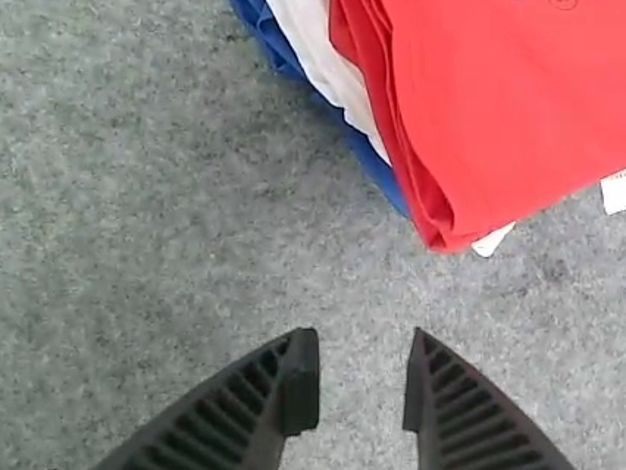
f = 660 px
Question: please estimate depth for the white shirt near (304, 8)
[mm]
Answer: about 231 mm

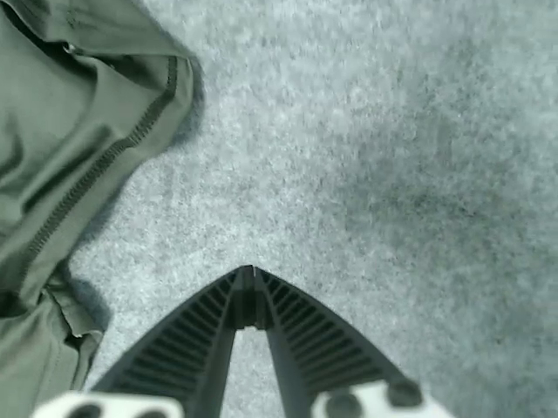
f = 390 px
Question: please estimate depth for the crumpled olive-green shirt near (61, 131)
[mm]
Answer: about 198 mm

